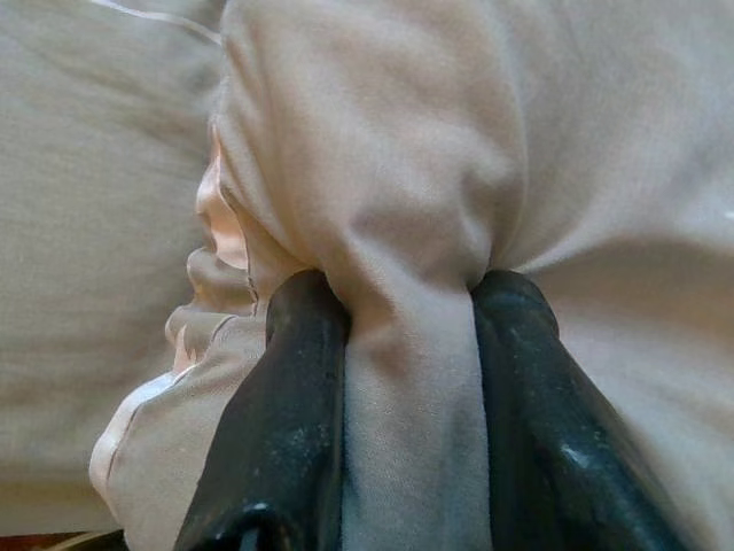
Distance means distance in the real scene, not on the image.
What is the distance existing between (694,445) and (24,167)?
19.5 centimetres

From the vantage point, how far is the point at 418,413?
0.068 metres

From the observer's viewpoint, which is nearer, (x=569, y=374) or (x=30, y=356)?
(x=569, y=374)

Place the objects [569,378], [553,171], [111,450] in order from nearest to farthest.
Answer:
1. [569,378]
2. [553,171]
3. [111,450]

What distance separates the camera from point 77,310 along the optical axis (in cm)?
14.5

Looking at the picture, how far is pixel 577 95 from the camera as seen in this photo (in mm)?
89

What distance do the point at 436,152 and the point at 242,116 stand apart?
37mm

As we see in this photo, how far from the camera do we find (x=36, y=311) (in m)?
0.141

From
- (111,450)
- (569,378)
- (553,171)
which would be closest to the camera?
(569,378)

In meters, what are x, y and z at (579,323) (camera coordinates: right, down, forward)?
(0.047, 0.011, 0.103)

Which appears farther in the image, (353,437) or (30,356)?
(30,356)

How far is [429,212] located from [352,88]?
2.4cm

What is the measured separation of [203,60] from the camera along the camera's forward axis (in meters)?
0.165

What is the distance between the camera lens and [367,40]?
0.075 metres

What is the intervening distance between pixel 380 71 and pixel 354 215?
0.024m

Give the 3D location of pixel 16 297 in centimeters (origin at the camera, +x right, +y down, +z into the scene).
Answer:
(-10.9, 0.7, 14.0)

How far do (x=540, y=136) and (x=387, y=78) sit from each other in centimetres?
3.1

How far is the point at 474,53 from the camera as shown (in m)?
0.075

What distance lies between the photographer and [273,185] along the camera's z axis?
0.084 meters

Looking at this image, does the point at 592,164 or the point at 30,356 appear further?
the point at 30,356

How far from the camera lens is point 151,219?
155mm

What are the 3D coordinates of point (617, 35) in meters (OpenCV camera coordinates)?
(0.050, -0.049, 0.093)
